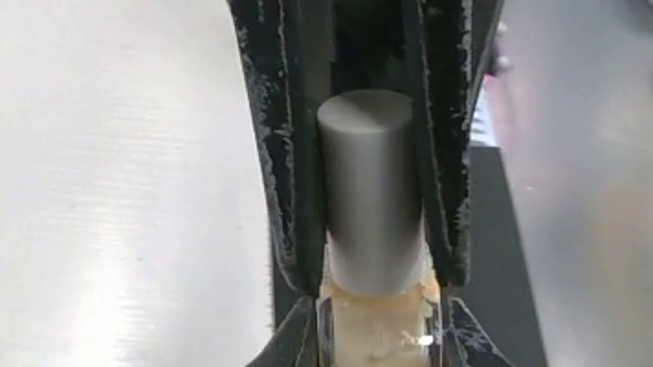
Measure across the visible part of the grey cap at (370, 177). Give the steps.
Physical size ≈ 3.3 cm
Opposite edges: (363, 90), (380, 297)
Size in pixels = sqrt((380 - 363)^2 + (297 - 90)^2) = 208 px
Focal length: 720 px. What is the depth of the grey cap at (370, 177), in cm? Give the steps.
Depth = focal length * physical size / size in pixels = 720 * 3.3 / 208 = 11.4 cm
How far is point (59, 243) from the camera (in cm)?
38.4
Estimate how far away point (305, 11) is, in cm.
9.8
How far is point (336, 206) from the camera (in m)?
0.111
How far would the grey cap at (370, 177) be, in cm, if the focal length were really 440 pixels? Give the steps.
Depth = focal length * physical size / size in pixels = 440 * 3.3 / 208 = 7.0 cm
